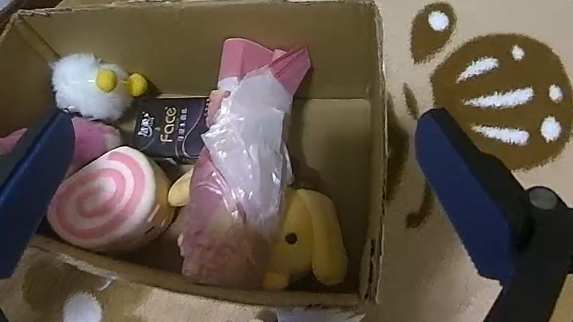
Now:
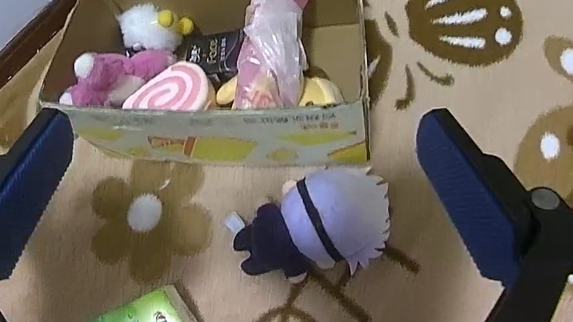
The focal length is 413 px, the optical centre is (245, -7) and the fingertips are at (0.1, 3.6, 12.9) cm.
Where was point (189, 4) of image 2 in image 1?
[142, 57]
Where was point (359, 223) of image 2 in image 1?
out of view
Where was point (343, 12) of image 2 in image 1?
[349, 87]
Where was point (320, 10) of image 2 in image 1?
[318, 82]
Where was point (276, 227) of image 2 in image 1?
out of view
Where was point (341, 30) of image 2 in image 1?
[347, 107]
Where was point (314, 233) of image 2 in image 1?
out of view
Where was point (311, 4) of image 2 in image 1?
[305, 82]
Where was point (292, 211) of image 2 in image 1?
out of view
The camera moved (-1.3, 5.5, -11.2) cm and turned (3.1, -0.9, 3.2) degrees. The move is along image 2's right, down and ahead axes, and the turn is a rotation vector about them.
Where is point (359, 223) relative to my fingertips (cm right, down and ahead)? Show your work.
Match in image 1: out of view, so can't triangulate
Depth ≈ 22.9 cm
Right of the camera ≈ 7.4 cm
Down from the camera ≈ 14.8 cm
Offset = (right, down, depth) - fingertips = (7.4, 14.8, 22.9) - (0.1, 3.6, 12.9) = (7.3, 11.2, 10.0) cm
Would closing now pinch that exact spot? no
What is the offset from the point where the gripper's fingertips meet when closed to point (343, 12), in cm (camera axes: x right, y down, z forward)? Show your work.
Match in image 1: (349, 87)
Lens distortion: small
With the camera's turn undone = (349, 87) rotated by (-3.1, 0.9, -3.2) degrees = (363, 105)
Disparity in y = 105 - 12 = 93 px
Pixels from centre = 105 - (-7) = 112 px
Depth = (focal length * move down - pixels from centre * move ahead) / disparity = (413 * 5.5 - 112 * (-11.2)) / 93 = (2271.5 - (-1254.4)) / 93 = 3525.9 / 93 = 37.9 cm
Right of the camera ≈ 9.2 cm
Down from the camera ≈ 1.7 cm
Offset = (right, down, depth) - fingertips = (9.2, 1.7, 37.9) - (0.1, 3.6, 12.9) = (9.1, -1.9, 25.0) cm
Would closing now pinch that exact spot? no
